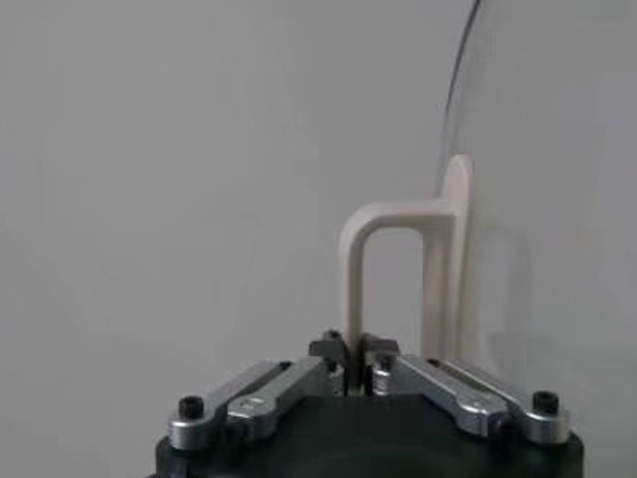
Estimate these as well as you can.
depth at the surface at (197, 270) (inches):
23
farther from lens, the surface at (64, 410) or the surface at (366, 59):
surface at (64, 410)
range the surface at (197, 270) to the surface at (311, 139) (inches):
7
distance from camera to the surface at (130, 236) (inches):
23
